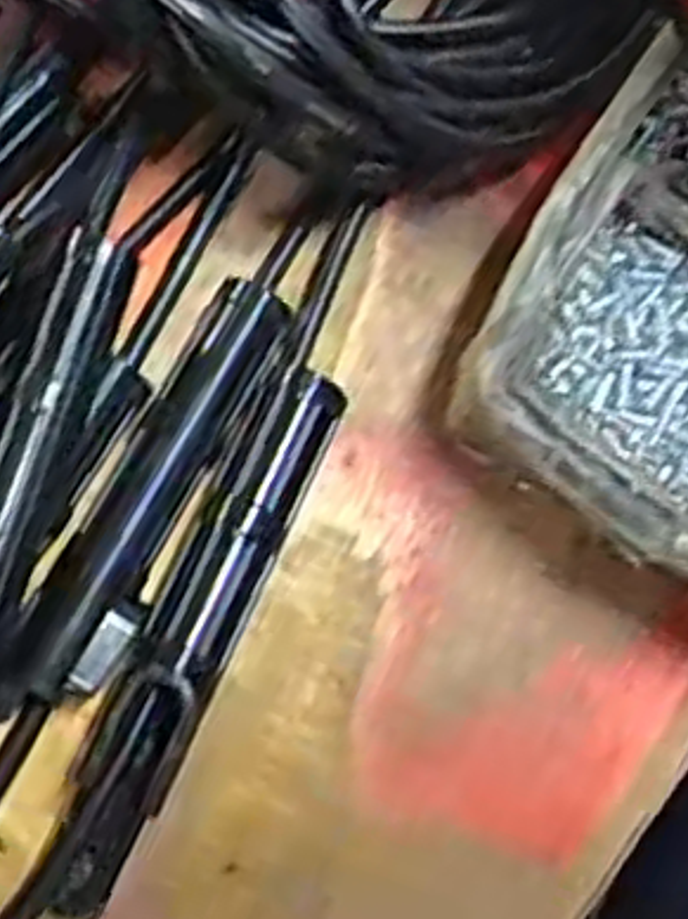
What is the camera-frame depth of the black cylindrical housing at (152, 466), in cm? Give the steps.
Edges: (266, 290), (25, 696)
True size parallel to the image plane ≈ 15.9 cm
Size in the image = sqrt((266 - 25)^2 + (696 - 290)^2) = 472 px
Focal length ≈ 1390 px
Depth = focal length * true size / size in the image = 1390 * 15.9 / 472 = 46.8 cm
